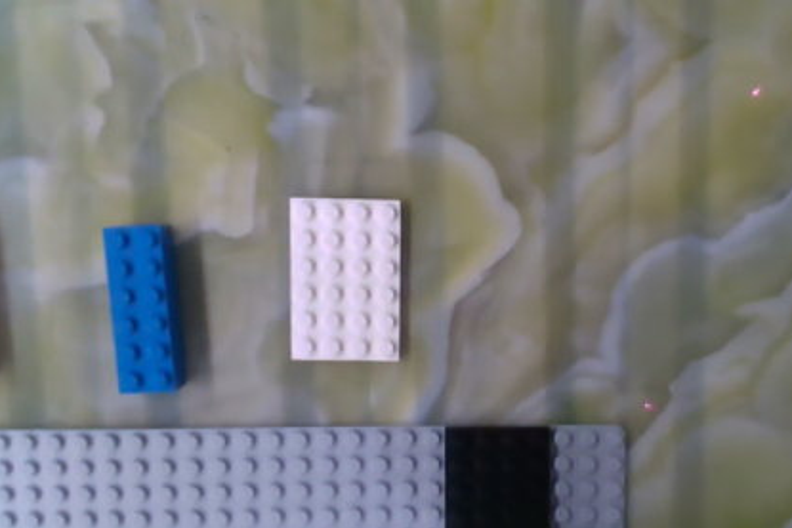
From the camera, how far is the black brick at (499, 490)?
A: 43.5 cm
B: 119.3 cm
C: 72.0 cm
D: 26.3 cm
D
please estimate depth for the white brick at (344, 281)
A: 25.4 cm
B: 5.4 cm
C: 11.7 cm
A
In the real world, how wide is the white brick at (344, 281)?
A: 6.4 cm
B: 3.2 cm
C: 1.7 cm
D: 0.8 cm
B
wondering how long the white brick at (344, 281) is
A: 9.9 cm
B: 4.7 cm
B
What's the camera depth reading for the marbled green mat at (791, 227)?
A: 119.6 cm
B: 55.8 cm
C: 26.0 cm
C
